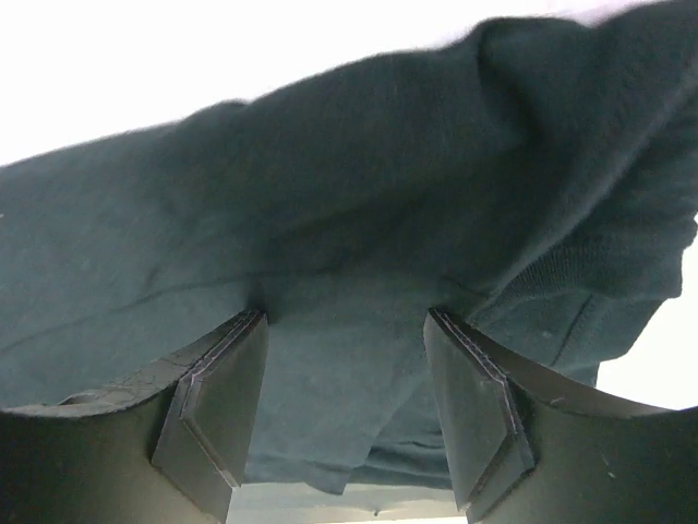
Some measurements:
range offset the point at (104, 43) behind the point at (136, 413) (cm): 2.8
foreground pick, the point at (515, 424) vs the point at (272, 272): point at (515, 424)
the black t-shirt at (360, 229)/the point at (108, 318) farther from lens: point at (108, 318)
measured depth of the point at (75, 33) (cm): 9.1
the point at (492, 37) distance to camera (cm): 8.6
